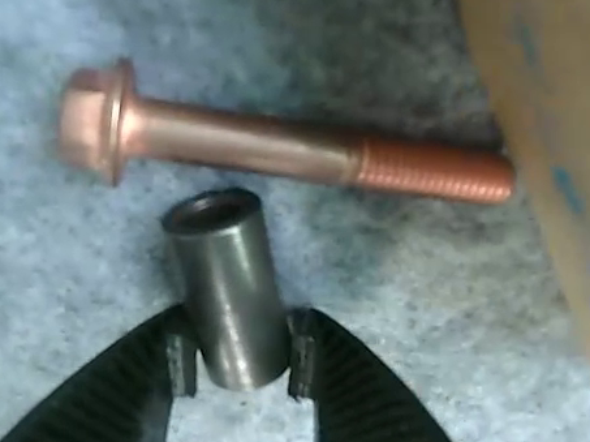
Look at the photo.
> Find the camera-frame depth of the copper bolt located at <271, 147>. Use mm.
94 mm
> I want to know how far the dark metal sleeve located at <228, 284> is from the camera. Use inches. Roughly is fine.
4 in
